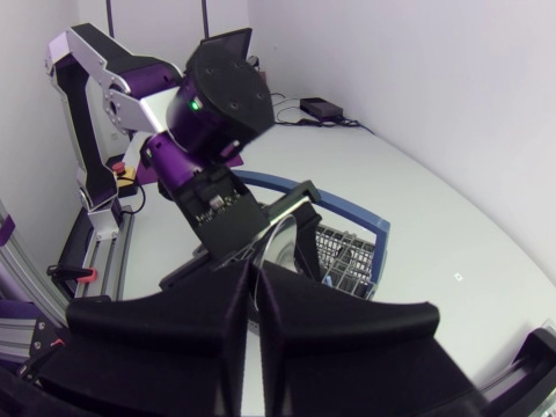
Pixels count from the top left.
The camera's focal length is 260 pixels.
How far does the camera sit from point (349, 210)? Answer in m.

0.243 m or so.

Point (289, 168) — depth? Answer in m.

It's roughly 0.776 m from the lens.

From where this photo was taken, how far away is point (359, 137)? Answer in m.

0.979 m, roughly.

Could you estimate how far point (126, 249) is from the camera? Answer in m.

0.483 m from the camera.

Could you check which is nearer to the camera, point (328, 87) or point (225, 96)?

Closer: point (225, 96)

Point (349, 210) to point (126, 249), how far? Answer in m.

Best guess: 0.460 m.

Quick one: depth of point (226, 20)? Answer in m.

Somewhere near 2.210 m.

